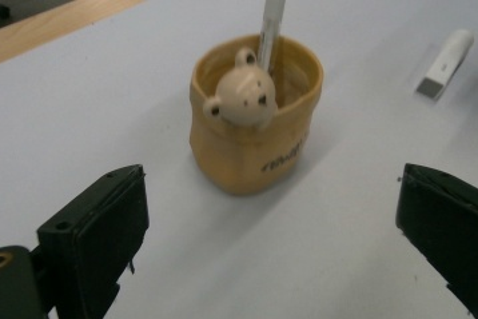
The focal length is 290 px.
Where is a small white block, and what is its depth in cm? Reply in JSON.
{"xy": [445, 63], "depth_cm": 26.6}
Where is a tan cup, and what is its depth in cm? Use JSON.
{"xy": [255, 140], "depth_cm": 15.7}
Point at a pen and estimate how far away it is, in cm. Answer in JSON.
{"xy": [271, 26], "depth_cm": 17.5}
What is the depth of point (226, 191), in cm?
21.0
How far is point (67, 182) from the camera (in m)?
0.211
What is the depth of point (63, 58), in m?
0.284
